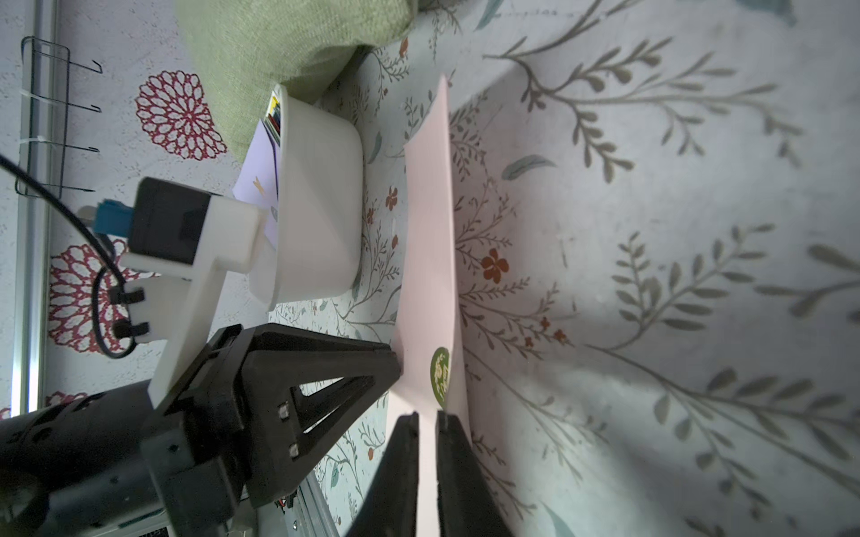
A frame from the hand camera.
Q1. How far in the gripper's pointing direction does the pink envelope at (428,390) lie beyond the fingertips?
A1. About 4 cm, forward only.

